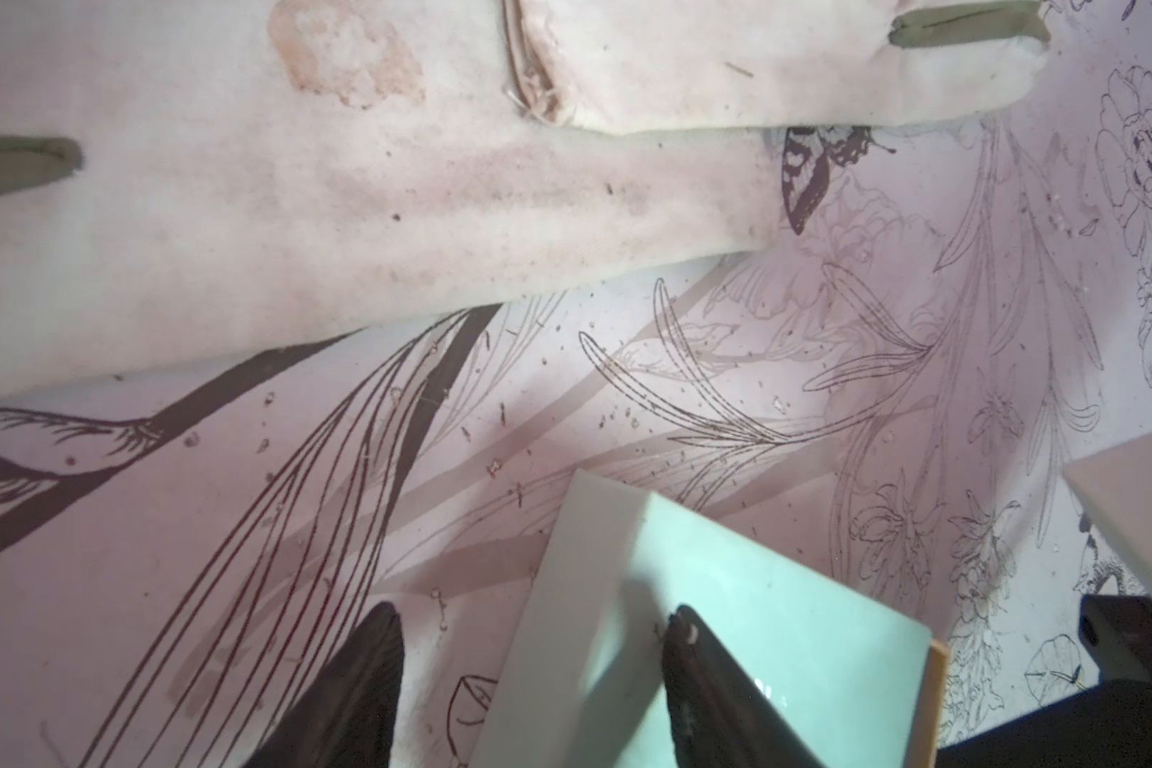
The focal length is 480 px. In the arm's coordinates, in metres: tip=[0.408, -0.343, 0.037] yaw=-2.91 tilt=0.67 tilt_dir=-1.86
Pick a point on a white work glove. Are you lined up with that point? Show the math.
White work glove: at (652, 37)
Spot straight below the gripper: (497, 591)
Gap right in the image: about 0.040 m
Gap up in the image: about 0.138 m
Image right, in the arm's axes = (cos(yaw), sin(yaw)) = (cos(-2.91), sin(-2.91)) = (-0.973, -0.230)
Image up, in the arm's axes = (-sin(yaw), cos(yaw)) = (0.230, -0.973)
Move = gap right * image right + gap up * image up = 0.040 * (-0.973, -0.230) + 0.138 * (0.230, -0.973) = (-0.007, -0.143) m
Target = tip + move = (0.408, -0.343) + (-0.007, -0.143) = (0.401, -0.486) m
Length of the move = sqrt((-0.007)^2 + (-0.143)^2) = 0.143 m
Lined up (within 0.02 m)? 0.143 >= 0.02, so no
